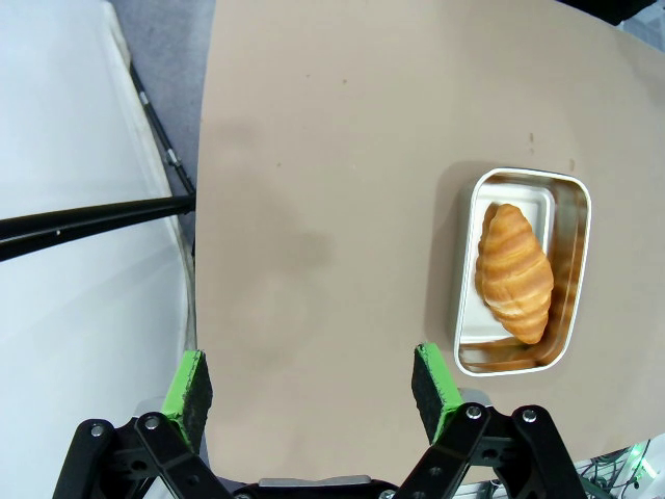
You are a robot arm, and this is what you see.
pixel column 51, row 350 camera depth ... 56 cm
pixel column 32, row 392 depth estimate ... 49 cm
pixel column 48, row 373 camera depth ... 54 cm
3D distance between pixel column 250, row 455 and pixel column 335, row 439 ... 11 cm
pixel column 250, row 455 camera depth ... 41 cm
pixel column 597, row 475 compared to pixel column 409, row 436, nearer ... pixel column 409, row 436
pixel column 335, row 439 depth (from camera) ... 40 cm
